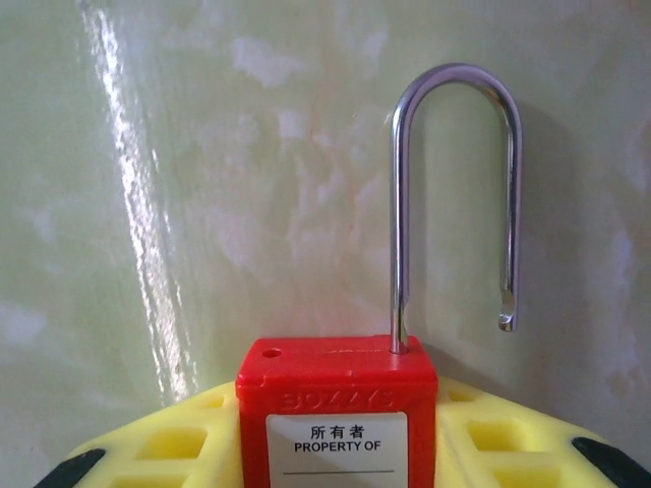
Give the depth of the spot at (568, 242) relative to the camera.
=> ~3.5 inches
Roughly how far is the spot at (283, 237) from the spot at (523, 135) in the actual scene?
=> ~2.3 inches
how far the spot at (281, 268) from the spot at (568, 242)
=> ~2.6 inches
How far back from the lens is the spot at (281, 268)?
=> ~3.6 inches
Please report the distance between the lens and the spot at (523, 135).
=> ~3.4 inches
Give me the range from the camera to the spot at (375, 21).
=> ~3.3 inches
